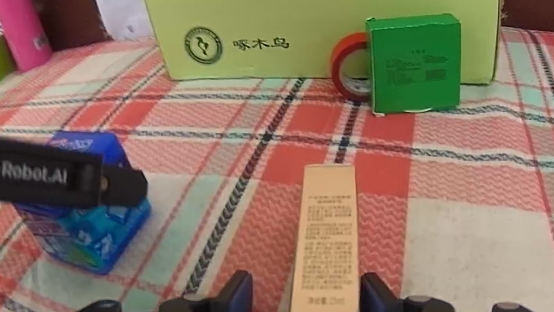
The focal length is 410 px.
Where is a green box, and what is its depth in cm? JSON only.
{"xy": [264, 23], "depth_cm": 28.9}
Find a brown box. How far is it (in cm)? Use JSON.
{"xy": [325, 292], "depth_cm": 13.6}
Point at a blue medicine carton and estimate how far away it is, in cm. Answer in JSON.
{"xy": [91, 238], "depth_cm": 17.4}
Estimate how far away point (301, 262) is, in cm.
14.6
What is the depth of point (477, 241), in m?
0.18
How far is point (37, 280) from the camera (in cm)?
18.9
